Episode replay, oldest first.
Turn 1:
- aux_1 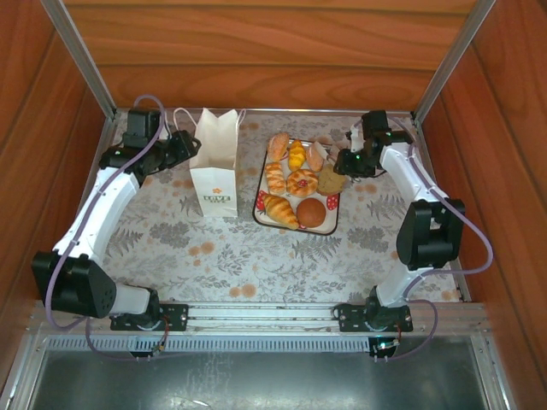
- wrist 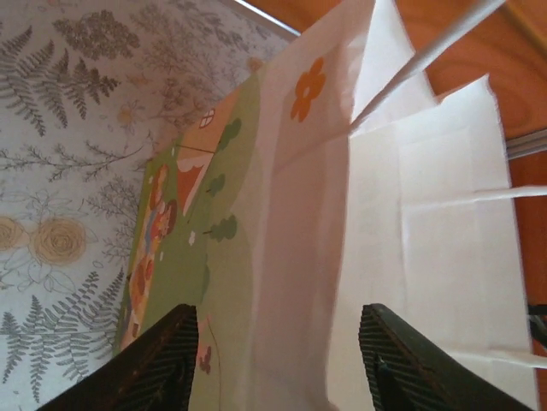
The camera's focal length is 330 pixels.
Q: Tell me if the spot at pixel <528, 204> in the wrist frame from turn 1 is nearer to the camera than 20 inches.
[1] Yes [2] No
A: [2]
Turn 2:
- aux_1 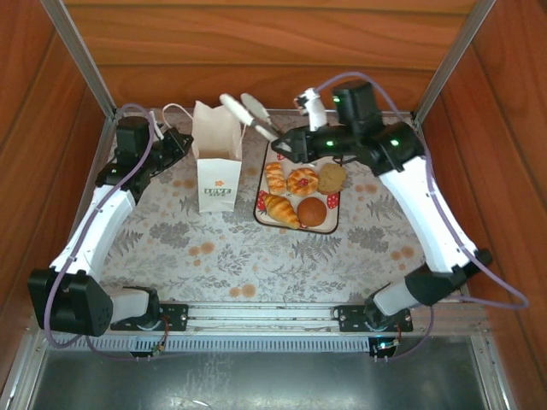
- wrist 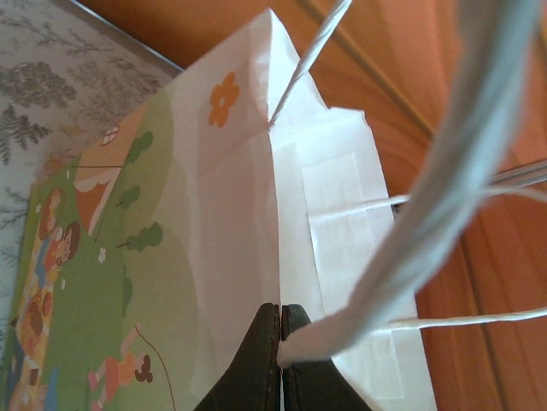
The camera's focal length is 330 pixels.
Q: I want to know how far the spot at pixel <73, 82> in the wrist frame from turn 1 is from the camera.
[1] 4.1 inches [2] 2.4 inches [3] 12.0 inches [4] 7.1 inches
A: [3]
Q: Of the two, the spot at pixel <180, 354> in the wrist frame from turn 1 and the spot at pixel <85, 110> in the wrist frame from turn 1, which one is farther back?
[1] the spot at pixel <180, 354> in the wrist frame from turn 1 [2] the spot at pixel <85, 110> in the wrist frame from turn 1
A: [2]
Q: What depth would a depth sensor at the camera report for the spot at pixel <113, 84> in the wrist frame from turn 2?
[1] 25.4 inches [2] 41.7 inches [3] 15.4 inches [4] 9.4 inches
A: [3]
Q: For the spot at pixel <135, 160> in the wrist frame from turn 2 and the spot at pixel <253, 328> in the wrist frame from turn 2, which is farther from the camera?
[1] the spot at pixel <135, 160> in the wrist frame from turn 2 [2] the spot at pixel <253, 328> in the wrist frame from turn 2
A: [1]
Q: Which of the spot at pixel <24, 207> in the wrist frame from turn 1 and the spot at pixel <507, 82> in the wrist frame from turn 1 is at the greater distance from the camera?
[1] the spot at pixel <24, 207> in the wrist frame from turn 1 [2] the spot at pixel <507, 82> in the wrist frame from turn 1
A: [2]
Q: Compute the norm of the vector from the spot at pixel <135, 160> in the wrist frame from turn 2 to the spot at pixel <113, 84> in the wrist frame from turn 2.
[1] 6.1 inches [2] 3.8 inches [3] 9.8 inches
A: [3]
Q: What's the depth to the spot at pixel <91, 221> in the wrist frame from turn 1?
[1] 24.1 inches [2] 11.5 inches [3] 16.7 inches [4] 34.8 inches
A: [2]
